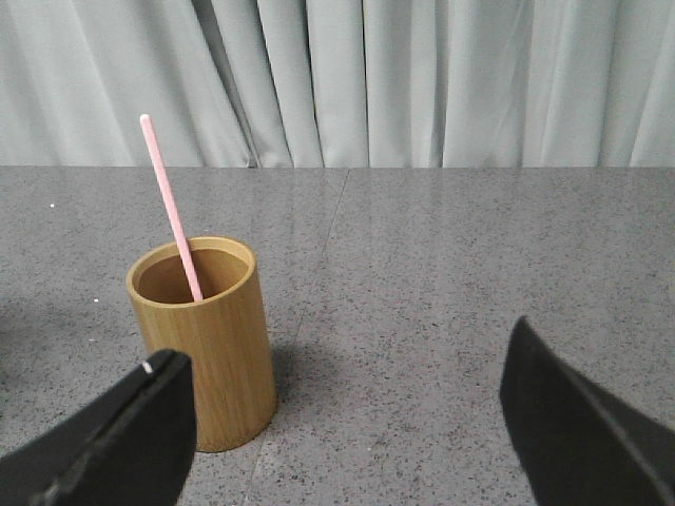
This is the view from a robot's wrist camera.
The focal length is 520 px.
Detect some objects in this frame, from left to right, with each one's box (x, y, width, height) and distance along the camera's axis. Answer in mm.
- white curtain: [0, 0, 675, 167], 745 mm
- brown cup: [127, 236, 149, 216], 320 mm
- pink straw: [139, 114, 65, 187], 349 mm

